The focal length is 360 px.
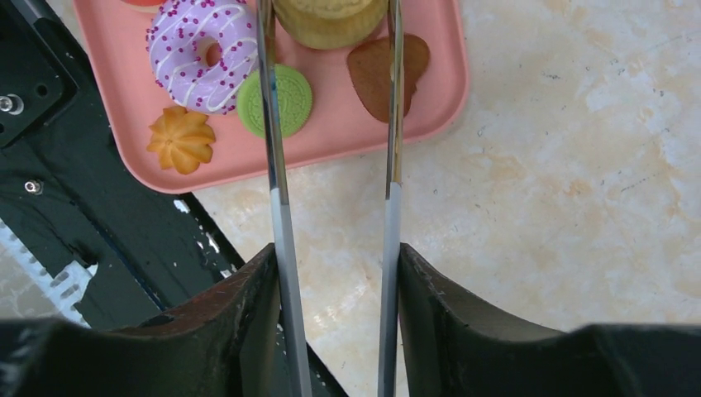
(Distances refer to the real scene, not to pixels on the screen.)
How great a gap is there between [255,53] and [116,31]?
103 mm

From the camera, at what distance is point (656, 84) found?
8.32 inches

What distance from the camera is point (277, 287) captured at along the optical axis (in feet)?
0.387

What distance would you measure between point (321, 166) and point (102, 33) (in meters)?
0.158

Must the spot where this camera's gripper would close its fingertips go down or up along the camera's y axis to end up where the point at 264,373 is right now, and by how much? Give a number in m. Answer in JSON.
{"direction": "down", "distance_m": 0.029}

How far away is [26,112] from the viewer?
0.745 feet

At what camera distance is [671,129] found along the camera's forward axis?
0.705 feet

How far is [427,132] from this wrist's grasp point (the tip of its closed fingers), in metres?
0.102

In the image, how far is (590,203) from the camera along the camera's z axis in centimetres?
22.6

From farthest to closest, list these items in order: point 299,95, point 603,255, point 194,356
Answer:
point 603,255 → point 299,95 → point 194,356

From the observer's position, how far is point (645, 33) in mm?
207

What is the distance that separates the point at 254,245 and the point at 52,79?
0.164m

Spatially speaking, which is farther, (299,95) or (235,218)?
(235,218)

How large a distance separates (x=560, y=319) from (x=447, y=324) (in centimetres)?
21.5

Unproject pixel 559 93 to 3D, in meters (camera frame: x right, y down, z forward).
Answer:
(0.127, -0.066, 0.216)

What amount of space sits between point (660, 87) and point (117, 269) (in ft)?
1.208

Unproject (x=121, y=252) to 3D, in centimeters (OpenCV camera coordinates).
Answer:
(-15.9, 3.6, 24.6)

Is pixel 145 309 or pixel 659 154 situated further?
pixel 145 309

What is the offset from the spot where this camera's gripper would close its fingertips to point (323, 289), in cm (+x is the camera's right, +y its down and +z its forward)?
(-1.5, 4.0, 9.8)

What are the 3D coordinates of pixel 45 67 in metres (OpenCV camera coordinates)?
(-0.192, -0.084, 0.222)

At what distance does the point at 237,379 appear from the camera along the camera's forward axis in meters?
0.076

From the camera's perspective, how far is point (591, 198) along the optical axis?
0.738 ft

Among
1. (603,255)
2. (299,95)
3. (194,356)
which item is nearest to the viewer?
(194,356)

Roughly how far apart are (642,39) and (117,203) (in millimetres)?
346

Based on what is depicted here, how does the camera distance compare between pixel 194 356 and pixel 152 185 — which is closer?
pixel 194 356

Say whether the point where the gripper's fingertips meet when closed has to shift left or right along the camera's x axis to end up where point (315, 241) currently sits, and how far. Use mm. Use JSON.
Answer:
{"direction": "left", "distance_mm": 20}

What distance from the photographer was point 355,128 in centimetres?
22.3
